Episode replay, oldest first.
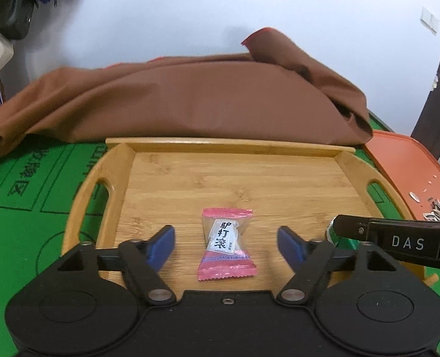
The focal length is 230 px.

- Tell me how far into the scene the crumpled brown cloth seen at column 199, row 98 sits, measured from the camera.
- about 327 mm
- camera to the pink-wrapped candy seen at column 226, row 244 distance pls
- about 174 mm
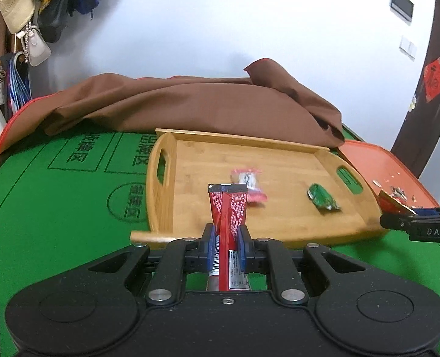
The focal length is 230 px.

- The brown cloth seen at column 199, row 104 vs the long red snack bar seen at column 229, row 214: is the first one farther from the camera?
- yes
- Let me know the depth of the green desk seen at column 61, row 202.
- about 255 mm
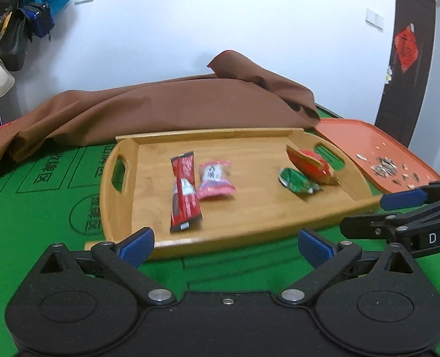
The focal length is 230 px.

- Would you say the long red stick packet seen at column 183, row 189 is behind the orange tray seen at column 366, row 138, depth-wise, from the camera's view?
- no
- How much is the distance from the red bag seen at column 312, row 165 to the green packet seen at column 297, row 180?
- about 30 mm
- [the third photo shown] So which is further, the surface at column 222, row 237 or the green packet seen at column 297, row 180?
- the green packet seen at column 297, row 180
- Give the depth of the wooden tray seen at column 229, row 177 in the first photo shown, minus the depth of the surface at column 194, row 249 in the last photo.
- 61 mm
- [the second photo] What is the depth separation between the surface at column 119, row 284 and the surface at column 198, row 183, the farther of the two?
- about 263 mm
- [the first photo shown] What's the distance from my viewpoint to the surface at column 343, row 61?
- about 758 mm
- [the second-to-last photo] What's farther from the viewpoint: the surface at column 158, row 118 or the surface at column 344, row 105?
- the surface at column 344, row 105
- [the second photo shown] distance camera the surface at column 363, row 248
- about 277 mm
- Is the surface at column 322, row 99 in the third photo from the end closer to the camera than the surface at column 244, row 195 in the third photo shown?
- no
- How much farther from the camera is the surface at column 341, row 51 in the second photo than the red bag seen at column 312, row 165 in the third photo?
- 571 mm
